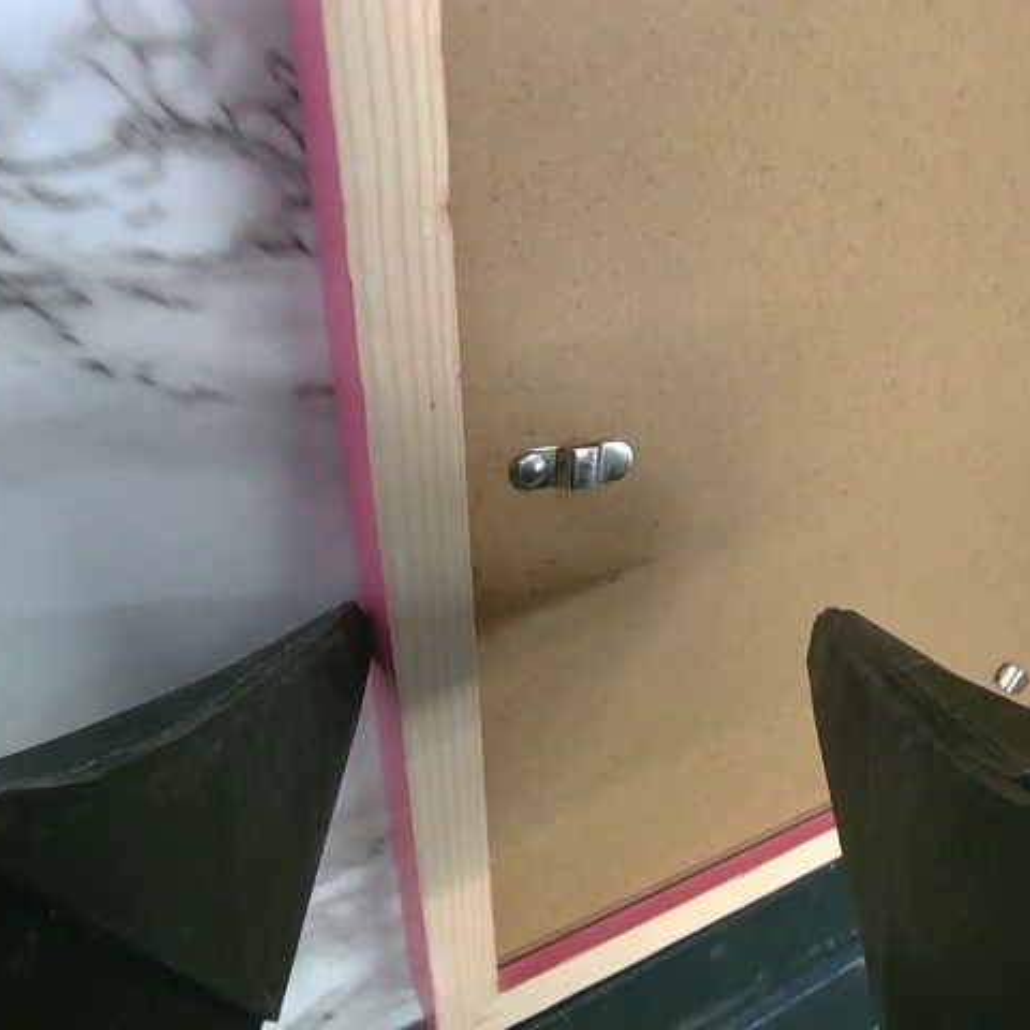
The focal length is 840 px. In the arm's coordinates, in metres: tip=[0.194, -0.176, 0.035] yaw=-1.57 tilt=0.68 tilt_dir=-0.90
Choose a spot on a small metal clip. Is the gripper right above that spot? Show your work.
Small metal clip: at (589, 466)
Where the gripper would land: (539, 578)
Error right in the image ≈ 0.011 m
Error up in the image ≈ 0.021 m
Image right, in the arm's axes = (cos(yaw), sin(yaw)) = (cos(-1.57), sin(-1.57)) = (0.001, -1.000)
Image up, in the arm's axes = (-sin(yaw), cos(yaw)) = (1.000, 0.001)
Move = error right · image right + error up · image up = 0.011 · (0.001, -1.000) + 0.021 · (1.000, 0.001) = (0.021, -0.011) m
Goal = tip + move = (0.194, -0.176) + (0.021, -0.011) = (0.215, -0.187) m
Length of the move = √(0.021² + (-0.011)²) = 0.024 m
Lined up (within 0.02 m)? 0.024 ≥ 0.02, so no
